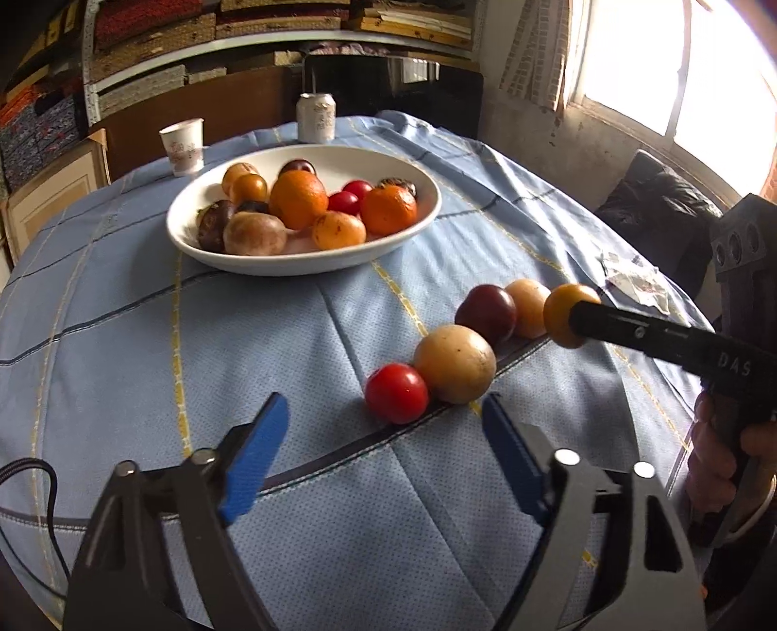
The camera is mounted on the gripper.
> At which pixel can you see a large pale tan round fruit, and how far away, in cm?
x=455, y=364, 14.3 centimeters
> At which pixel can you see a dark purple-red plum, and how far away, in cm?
x=486, y=314, 16.5 centimeters
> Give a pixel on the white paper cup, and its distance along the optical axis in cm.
x=182, y=146, 31.6 centimeters
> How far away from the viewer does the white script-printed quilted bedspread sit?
I don't see the white script-printed quilted bedspread anywhere in the frame.
